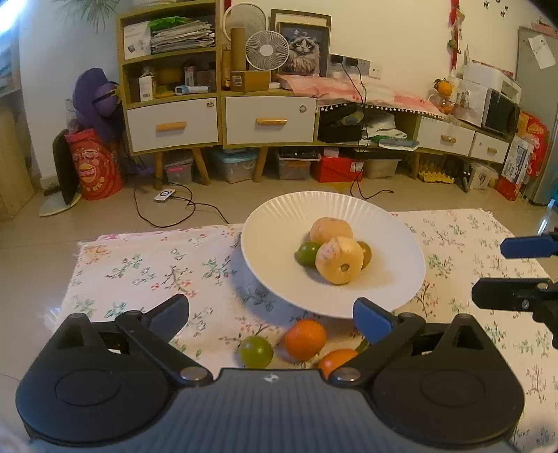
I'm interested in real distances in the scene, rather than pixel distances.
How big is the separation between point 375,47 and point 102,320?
152.7 cm

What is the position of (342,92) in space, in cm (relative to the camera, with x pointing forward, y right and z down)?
(92.9, 29.6, -60.7)

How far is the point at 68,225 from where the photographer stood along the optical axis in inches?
34.96

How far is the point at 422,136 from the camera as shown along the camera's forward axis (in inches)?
42.25

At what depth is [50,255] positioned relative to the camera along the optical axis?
74.4 centimetres

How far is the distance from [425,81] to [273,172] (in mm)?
1094

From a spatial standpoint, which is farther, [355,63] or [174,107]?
[355,63]

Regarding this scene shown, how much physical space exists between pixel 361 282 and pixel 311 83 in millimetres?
953

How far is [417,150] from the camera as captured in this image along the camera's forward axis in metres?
1.120

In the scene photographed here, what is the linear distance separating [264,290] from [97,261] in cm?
22.3

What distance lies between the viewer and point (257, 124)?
0.959 metres

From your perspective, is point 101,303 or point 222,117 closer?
point 101,303

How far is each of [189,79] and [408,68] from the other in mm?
1171

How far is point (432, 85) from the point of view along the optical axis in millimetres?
1143

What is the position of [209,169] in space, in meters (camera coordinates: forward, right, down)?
(1.145, -0.285, -0.318)

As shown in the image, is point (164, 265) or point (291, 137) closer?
point (164, 265)

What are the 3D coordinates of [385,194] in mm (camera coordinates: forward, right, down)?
(1119, 533, -204)

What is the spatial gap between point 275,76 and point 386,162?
694mm

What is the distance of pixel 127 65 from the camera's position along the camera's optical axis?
72.3 cm

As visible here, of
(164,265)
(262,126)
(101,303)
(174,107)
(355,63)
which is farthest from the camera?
(355,63)

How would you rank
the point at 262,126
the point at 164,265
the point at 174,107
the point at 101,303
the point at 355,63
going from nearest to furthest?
the point at 101,303
the point at 164,265
the point at 174,107
the point at 262,126
the point at 355,63

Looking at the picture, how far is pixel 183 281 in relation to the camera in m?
0.273

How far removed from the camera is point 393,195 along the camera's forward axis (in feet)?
3.680
